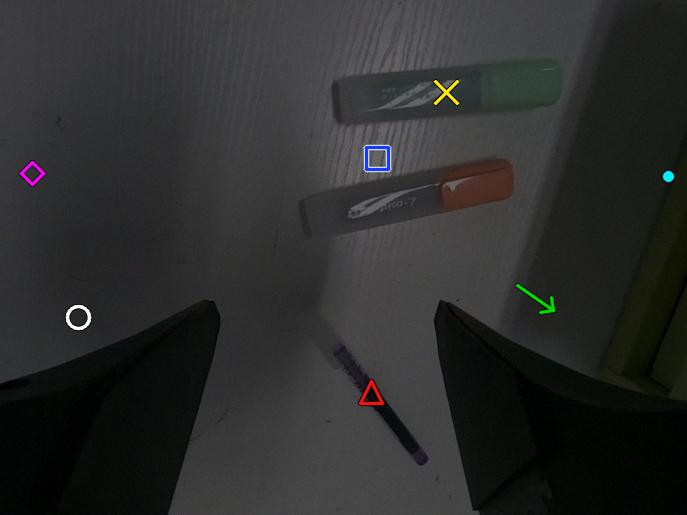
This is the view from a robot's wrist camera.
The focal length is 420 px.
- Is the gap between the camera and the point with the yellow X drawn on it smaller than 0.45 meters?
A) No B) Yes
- B
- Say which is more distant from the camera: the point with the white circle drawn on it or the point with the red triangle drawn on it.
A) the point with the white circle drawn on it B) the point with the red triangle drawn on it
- B
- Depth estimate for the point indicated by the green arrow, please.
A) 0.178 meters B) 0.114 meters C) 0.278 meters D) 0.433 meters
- C
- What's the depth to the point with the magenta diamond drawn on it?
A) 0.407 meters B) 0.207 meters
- B
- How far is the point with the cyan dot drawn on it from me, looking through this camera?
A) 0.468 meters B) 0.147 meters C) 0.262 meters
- C
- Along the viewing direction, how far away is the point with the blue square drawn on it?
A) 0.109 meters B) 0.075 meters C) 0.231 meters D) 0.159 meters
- C
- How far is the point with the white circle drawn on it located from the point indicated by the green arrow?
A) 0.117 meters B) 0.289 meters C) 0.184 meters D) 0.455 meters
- B
